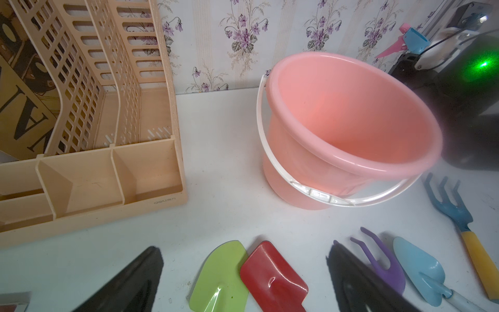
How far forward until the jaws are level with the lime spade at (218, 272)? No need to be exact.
Estimated 0.09 metres.
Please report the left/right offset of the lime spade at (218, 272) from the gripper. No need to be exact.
Probably 0.04 metres left.
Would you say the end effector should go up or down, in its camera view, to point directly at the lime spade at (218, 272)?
Down, in the image.
